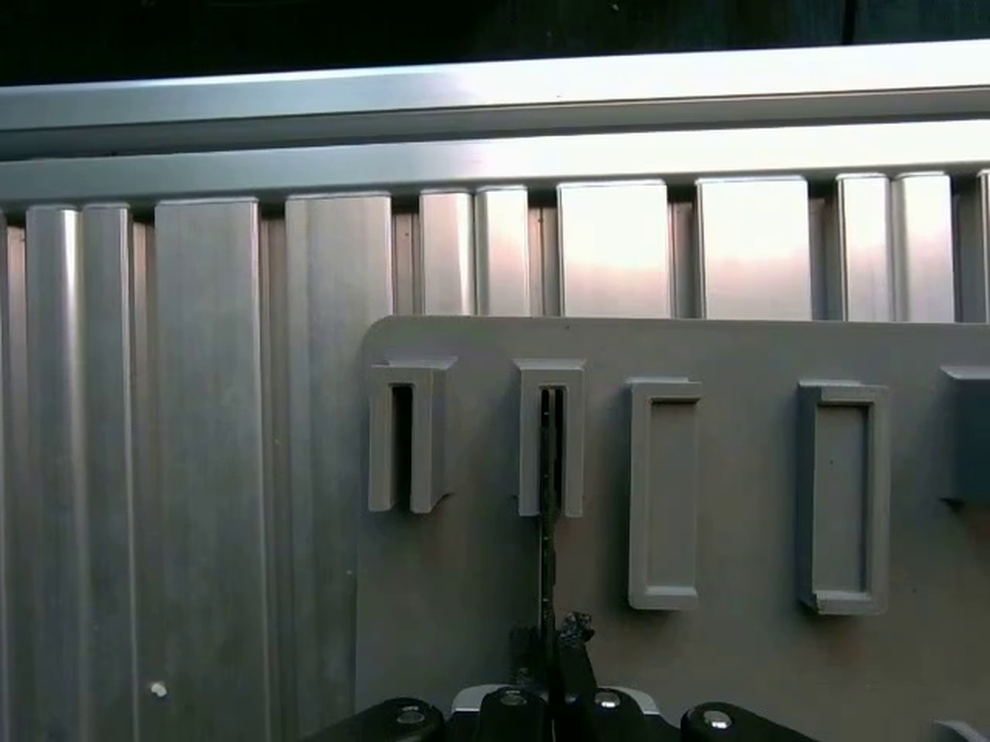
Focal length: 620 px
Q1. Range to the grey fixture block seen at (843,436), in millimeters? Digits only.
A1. 157

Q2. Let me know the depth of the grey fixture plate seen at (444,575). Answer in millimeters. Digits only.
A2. 171

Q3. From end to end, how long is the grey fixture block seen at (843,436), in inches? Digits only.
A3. 2.3

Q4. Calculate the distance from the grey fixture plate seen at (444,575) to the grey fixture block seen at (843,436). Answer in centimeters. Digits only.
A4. 11.2

